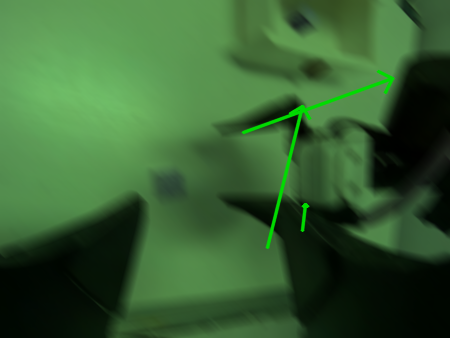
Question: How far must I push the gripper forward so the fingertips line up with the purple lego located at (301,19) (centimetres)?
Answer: ~38.0 centimetres.

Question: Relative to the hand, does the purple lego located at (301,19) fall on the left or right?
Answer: Right.

